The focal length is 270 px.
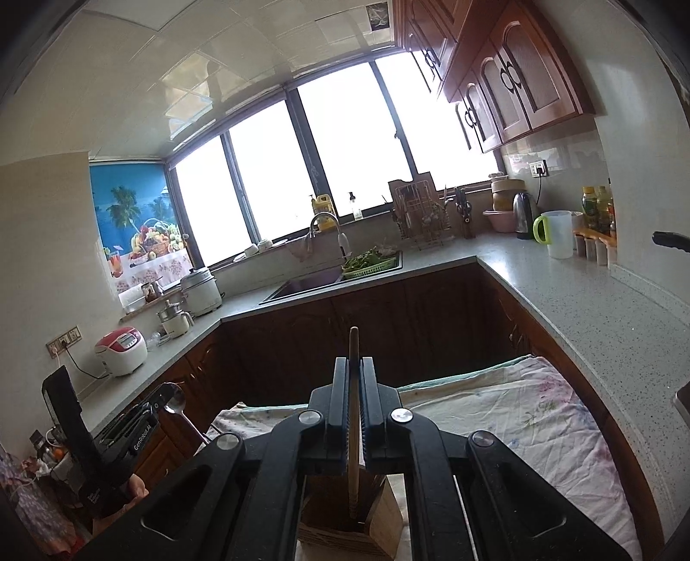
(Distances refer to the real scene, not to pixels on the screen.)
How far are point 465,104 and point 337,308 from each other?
1.34 m

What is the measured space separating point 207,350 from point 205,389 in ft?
0.71

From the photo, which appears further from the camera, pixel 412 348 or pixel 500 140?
pixel 412 348

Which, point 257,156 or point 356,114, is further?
point 257,156

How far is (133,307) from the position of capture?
1338 millimetres

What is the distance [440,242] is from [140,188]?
236.1 centimetres

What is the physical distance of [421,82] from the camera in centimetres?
142.2

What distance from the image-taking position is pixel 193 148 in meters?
1.81

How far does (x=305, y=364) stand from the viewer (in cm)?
145.1

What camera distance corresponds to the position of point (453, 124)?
1.49 meters

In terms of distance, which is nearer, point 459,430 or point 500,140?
point 459,430

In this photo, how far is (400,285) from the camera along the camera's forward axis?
1191 millimetres

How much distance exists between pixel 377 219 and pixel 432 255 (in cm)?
51.2

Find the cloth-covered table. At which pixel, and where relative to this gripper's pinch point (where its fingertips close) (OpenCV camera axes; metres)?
(517, 414), offset (0.283, 0.165, 0.224)

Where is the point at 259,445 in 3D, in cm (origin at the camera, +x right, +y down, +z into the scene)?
(-2.8, 4.5, 6.8)

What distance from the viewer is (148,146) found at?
1503 mm

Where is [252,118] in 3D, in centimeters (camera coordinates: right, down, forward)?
(-81.0, -146.4, 171.6)

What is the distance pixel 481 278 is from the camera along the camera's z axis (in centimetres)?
107.1

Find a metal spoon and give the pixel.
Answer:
(176, 404)
